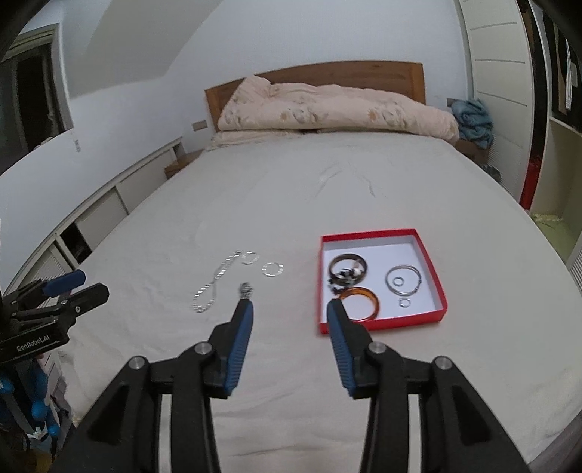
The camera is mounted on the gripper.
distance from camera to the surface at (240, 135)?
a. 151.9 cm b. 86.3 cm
a
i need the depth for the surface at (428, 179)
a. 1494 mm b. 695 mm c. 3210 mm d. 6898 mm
b
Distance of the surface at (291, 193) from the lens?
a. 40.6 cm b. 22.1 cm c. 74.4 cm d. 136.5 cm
c
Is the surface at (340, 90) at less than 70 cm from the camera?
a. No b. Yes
a
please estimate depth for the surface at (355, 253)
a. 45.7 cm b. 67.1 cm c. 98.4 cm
a
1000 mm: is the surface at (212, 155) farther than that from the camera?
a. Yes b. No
a
